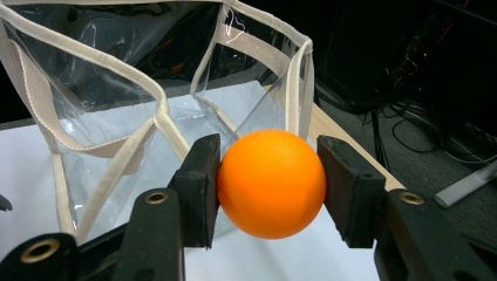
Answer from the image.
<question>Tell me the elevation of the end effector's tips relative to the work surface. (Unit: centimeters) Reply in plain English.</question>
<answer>I'd estimate 20.6 cm.</answer>
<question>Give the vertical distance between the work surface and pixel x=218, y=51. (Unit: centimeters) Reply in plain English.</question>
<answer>It's 11.5 cm up.</answer>
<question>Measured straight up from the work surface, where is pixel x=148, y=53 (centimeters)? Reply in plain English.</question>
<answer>Its height is 12.6 cm.</answer>
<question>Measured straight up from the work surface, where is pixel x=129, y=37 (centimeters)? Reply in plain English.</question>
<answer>It's 15.0 cm up.</answer>
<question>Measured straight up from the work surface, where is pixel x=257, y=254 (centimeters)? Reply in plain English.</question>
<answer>Its height is 0.0 cm.</answer>
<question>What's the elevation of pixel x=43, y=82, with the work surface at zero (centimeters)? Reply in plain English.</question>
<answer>It's 14.8 cm up.</answer>
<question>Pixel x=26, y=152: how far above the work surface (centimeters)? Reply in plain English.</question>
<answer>It's 0.0 cm up.</answer>
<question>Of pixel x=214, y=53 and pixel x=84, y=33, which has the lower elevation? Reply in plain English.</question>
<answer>It's pixel x=214, y=53.</answer>
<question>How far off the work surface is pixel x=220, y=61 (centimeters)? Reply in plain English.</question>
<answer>It's 10.0 cm up.</answer>
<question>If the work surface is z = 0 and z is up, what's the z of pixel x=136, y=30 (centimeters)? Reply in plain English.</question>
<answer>It's 15.7 cm up.</answer>
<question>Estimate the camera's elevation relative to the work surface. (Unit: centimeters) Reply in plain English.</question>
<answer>It's 28.9 cm up.</answer>
